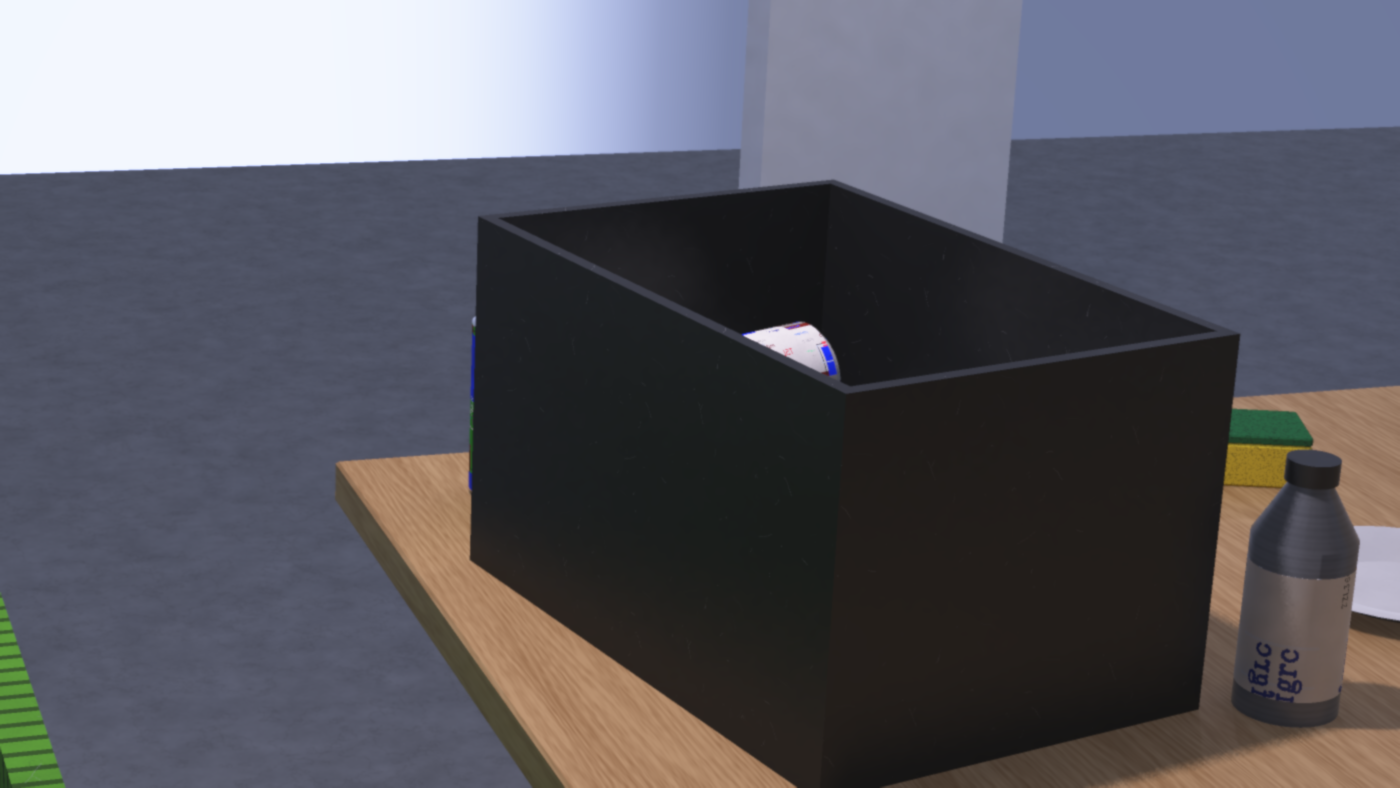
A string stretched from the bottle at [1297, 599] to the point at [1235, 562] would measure 0.27 metres.
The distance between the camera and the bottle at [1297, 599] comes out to 1.52 metres.
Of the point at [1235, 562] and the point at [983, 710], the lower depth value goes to the point at [983, 710].
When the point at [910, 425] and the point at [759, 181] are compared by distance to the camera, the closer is the point at [910, 425].
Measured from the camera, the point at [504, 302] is 1.65 metres away.
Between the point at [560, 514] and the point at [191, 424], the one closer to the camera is the point at [560, 514].
